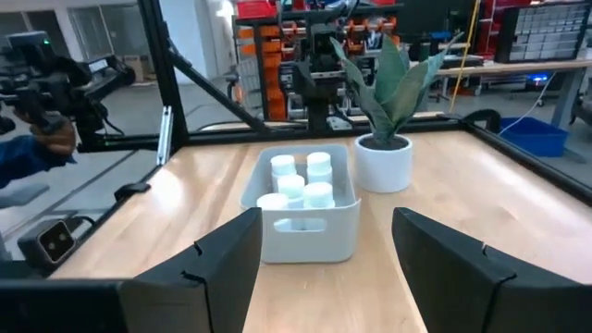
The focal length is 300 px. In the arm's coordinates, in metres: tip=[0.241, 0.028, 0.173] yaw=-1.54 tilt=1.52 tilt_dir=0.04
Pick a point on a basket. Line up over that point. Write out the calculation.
Basket: at (326, 245)
Where the gripper would land: below the picture
Gap right in the picture ≈ 0.008 m
Gap up in the picture ≈ 0.180 m
Picture right, in the arm's axes = (cos(yaw), sin(yaw)) = (cos(-1.54), sin(-1.54)) = (0.031, -1.000)
Picture up, in the arm's axes = (-sin(yaw), cos(yaw)) = (1.000, 0.031)
Move = gap right × picture right + gap up × picture up = 0.008 × (0.031, -1.000) + 0.180 × (1.000, 0.031) = (0.180, -0.002) m
Target = tip + move = (0.241, 0.028) + (0.180, -0.002) = (0.421, 0.026) m
Length of the move = √(0.180² + (-0.002)²) = 0.180 m
Lined up before the move (within 0.02 m)? 0.180 ≥ 0.02, so no
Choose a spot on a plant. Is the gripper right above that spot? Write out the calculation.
Plant: at (389, 105)
Where the gripper would land: below the picture
Gap right in the picture ≈ 0.122 m
Gap up in the picture ≈ 0.352 m
Picture right, in the arm's axes = (cos(yaw), sin(yaw)) = (cos(-1.54), sin(-1.54)) = (0.031, -1.000)
Picture up, in the arm's axes = (-sin(yaw), cos(yaw)) = (1.000, 0.031)
Move = gap right × picture right + gap up × picture up = 0.122 × (0.031, -1.000) + 0.352 × (1.000, 0.031) = (0.356, -0.111) m
Target = tip + move = (0.241, 0.028) + (0.356, -0.111) = (0.597, -0.083) m
Length of the move = √(0.356² + (-0.111)²) = 0.373 m
Lined up (within 0.02 m)? 0.373 ≥ 0.02, so no
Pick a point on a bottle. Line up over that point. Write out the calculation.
Bottle: at (319, 170)
Where the gripper would land: below the picture
Gap right in the picture ≈ 0.009 m
Gap up in the picture ≈ 0.294 m
Picture right, in the arm's axes = (cos(yaw), sin(yaw)) = (cos(-1.54), sin(-1.54)) = (0.031, -1.000)
Picture up, in the arm's axes = (-sin(yaw), cos(yaw)) = (1.000, 0.031)
Move = gap right × picture right + gap up × picture up = 0.009 × (0.031, -1.000) + 0.294 × (1.000, 0.031) = (0.294, 0.000) m
Target = tip + move = (0.241, 0.028) + (0.294, 0.000) = (0.535, 0.028) m
Length of the move = √(0.294² + 0.000²) = 0.294 m
Lined up before the move (within 0.02 m)? 0.294 ≥ 0.02, so no
